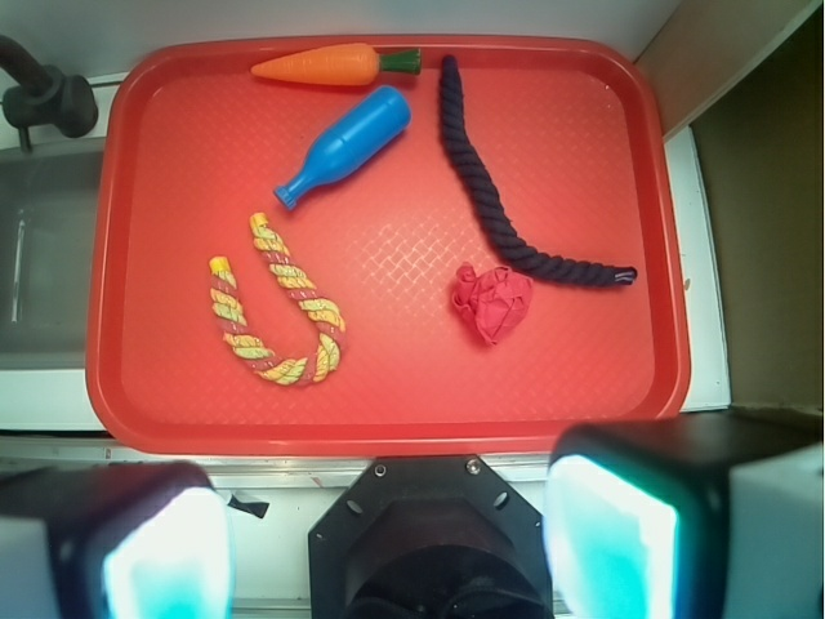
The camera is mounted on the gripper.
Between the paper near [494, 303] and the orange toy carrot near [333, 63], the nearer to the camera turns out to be the paper.
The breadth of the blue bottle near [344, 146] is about 3.4 cm.
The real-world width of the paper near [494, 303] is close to 5.3 cm.
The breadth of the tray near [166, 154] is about 41.7 cm.
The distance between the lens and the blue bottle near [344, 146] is 29.1 cm.
